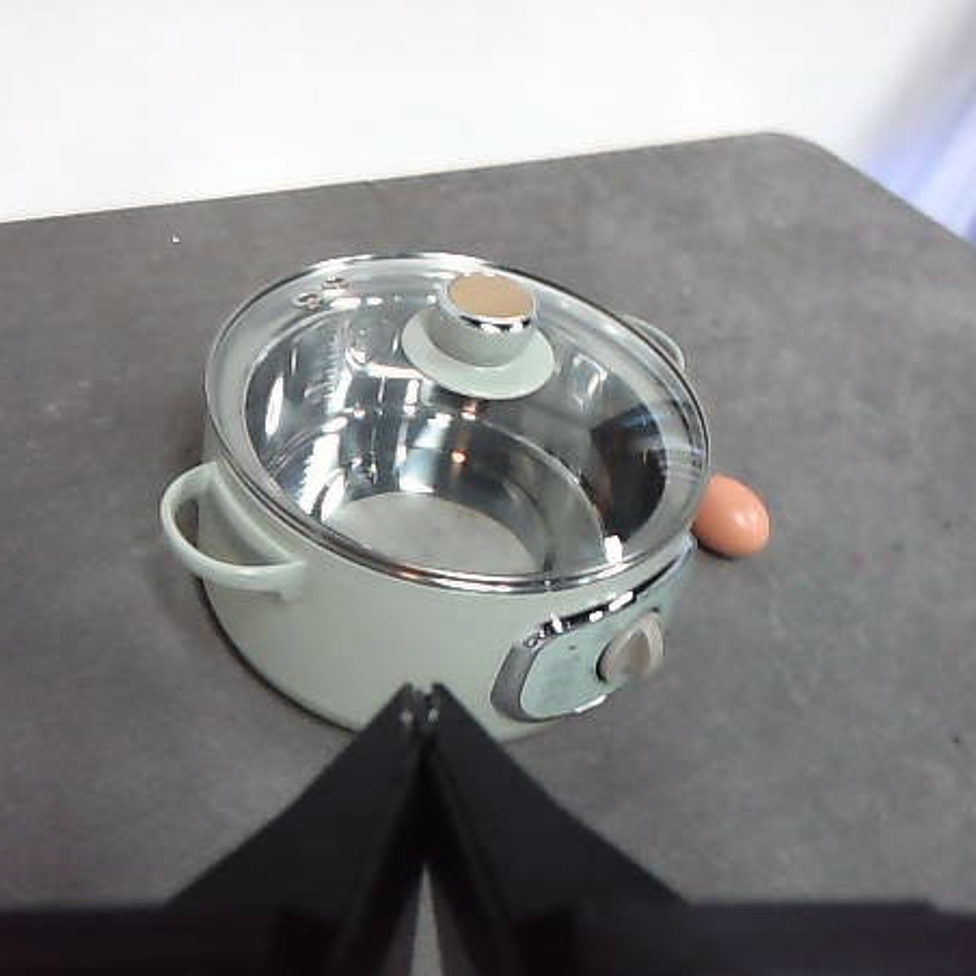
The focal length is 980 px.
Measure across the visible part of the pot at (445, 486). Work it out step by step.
True size ≈ 21.7 cm
Edge pixels: (208, 424), (679, 581)
Size in the image = √((679 − 208)² + (581 − 424)²) = 496 px
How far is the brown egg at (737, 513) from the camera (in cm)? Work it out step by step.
True size ≈ 4.5 cm
Edge pixels: (720, 554), (748, 488)
Size in the image = √((748 − 720)² + (554 − 488)²) = 72 px
Depth = focal length × true size / size in the image = 980 × 4.5 / 72 = 61.2 cm
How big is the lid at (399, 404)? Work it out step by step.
True size ≈ 23.6 cm
Edge pixels: (215, 343), (696, 503)
Size in the image = √((696 − 215)² + (503 − 343)²) = 507 px
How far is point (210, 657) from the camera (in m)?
0.506
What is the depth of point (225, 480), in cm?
42.0
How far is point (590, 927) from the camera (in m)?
0.056
